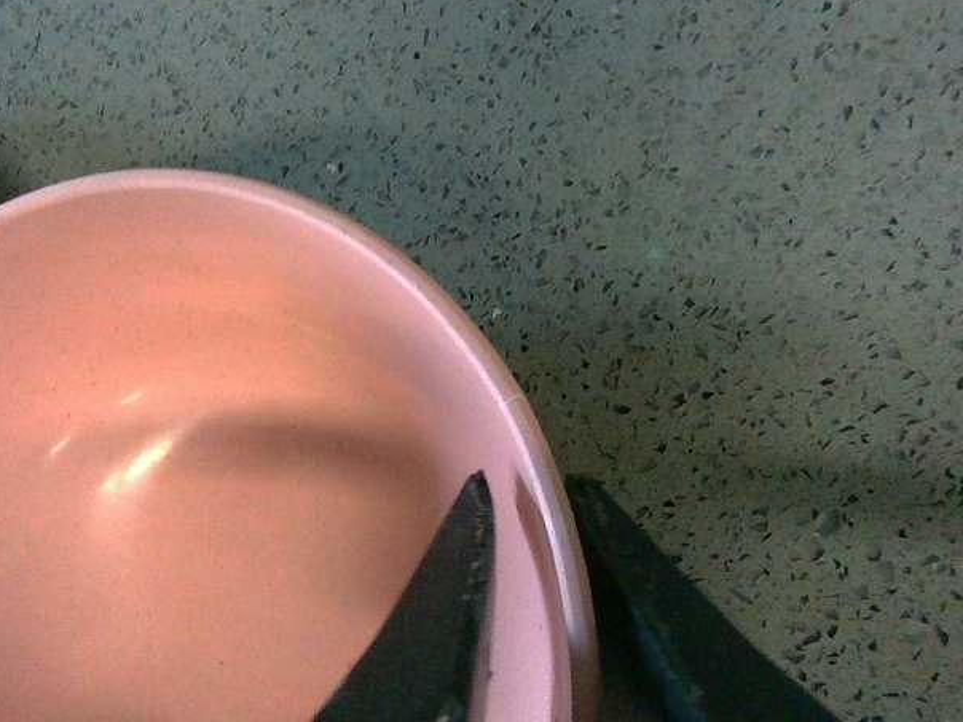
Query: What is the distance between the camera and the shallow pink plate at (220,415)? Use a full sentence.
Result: The distance between the lens and the shallow pink plate is 0.137 m.
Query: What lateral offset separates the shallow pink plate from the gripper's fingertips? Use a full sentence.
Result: Lining my fingers up with the shallow pink plate takes a sideways move of 0.058 m left.
